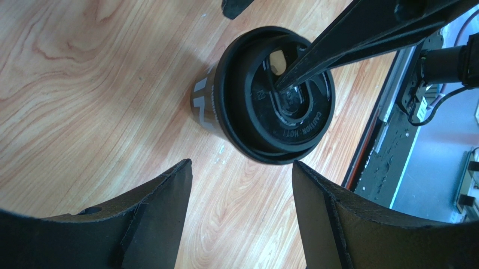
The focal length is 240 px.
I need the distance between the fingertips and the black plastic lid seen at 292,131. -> 3.8 centimeters
